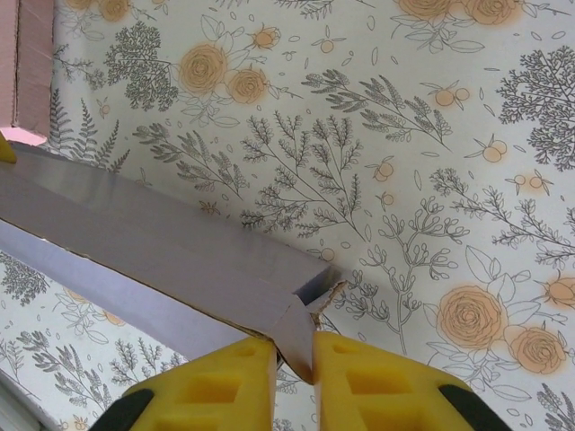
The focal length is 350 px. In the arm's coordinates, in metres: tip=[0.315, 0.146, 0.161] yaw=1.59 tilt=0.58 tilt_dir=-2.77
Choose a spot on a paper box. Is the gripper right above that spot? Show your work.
Paper box: at (24, 18)
Where the gripper would land: (294, 348)
Gap right in the image ≈ -0.243 m
Gap up in the image ≈ 0.217 m
Image right, in the arm's axes = (cos(yaw), sin(yaw)) = (cos(1.59), sin(1.59)) = (-0.019, 1.000)
Image up, in the arm's axes = (-sin(yaw), cos(yaw)) = (-1.000, -0.019)
Move = gap right × image right + gap up × image up = -0.243 × (-0.019, 1.000) + 0.217 × (-1.000, -0.019) = (-0.212, -0.247) m
Target = tip + move = (0.315, 0.146) + (-0.212, -0.247) = (0.103, -0.101) m
Distance to move = √((-0.212)² + (-0.247)²) = 0.326 m
Lined up (within 0.02 m)? 0.326 ≥ 0.02, so no
